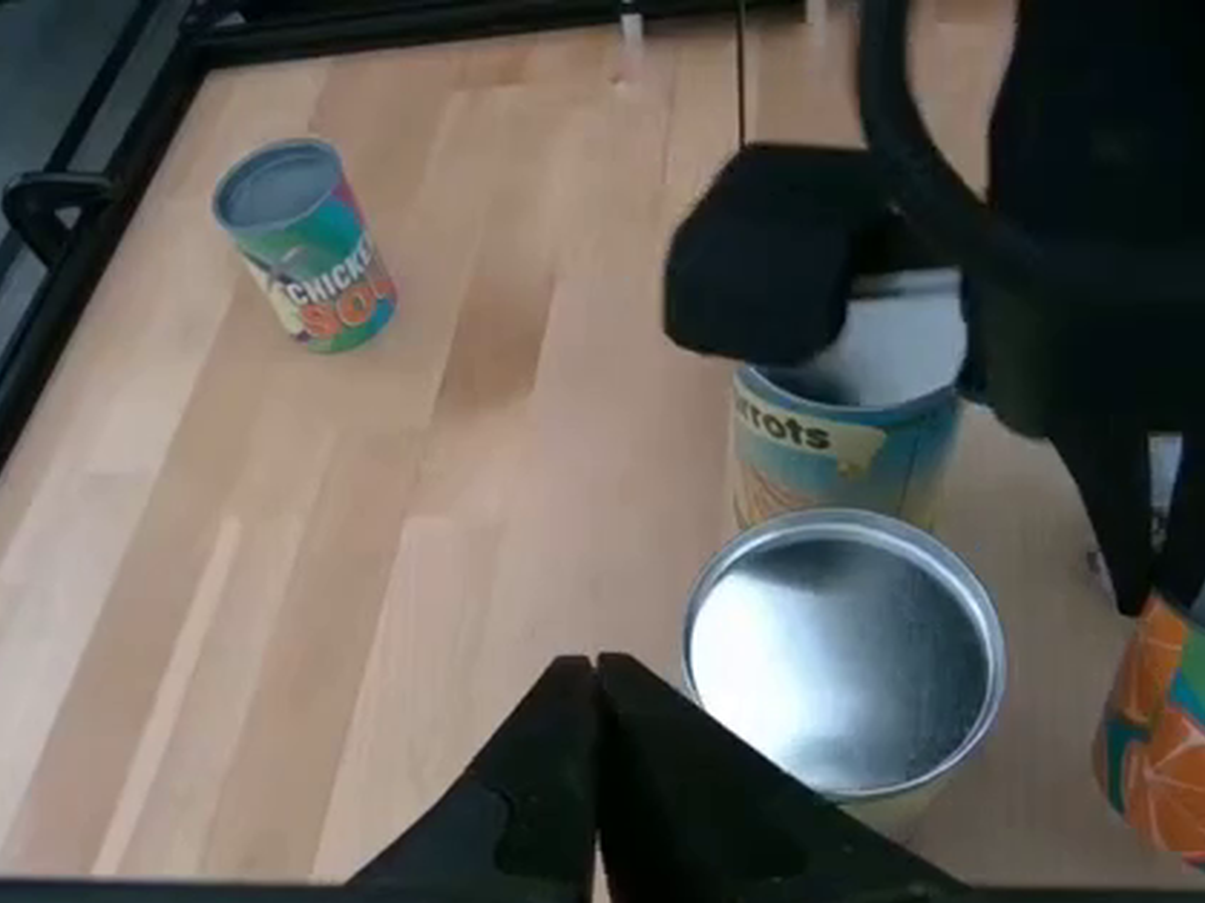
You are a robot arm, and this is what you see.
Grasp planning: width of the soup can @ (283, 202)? ~6.0 cm.
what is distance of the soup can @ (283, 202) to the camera ~44.5 cm.
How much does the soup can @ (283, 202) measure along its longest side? ~10.3 cm.
